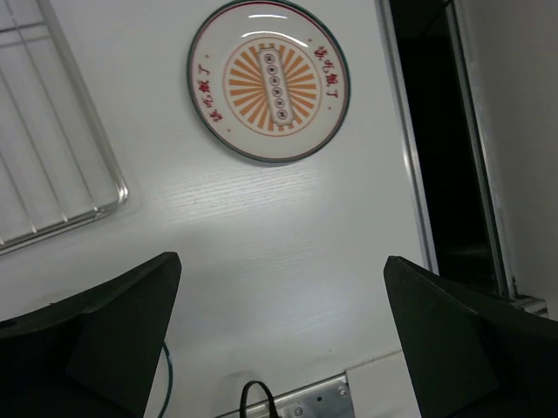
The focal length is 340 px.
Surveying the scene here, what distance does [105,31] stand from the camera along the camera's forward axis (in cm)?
37.8

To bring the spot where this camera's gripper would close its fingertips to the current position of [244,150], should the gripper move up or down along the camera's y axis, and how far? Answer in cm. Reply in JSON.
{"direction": "up", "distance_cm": 9.8}

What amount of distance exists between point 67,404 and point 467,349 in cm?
9.2

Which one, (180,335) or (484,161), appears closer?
(180,335)

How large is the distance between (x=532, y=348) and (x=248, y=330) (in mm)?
382

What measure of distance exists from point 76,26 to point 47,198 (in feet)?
0.624

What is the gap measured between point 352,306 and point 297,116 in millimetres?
258

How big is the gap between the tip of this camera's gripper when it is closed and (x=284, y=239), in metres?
0.281

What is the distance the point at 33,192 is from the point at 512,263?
0.688 meters

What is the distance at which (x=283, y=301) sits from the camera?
42.7cm

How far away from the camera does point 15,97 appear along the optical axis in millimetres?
351

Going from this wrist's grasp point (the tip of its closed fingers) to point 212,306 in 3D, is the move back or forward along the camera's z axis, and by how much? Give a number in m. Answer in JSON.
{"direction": "forward", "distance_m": 0.254}

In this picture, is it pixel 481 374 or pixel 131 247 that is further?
pixel 131 247

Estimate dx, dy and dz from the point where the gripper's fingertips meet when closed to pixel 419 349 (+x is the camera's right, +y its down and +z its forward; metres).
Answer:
(0.047, 0.023, -0.038)

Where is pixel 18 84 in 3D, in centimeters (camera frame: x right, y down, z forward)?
(-27.7, -13.4, 35.3)

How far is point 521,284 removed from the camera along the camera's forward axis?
56.5cm

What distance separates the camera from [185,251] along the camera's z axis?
0.396m

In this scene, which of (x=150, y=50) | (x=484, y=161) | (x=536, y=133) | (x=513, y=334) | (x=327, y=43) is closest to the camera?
(x=513, y=334)

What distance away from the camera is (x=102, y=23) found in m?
0.378

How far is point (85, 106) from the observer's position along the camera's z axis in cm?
36.9

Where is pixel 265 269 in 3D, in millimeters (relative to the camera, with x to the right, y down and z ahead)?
(-24, 69, 421)

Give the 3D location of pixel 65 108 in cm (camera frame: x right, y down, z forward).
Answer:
(-23.5, -11.3, 36.4)

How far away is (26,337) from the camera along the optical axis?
6.2 cm

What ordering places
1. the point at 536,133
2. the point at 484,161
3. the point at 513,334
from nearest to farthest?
the point at 513,334, the point at 536,133, the point at 484,161

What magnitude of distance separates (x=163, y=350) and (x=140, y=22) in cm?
37.6

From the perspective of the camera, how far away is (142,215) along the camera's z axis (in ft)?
1.261

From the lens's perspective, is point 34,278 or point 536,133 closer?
point 34,278
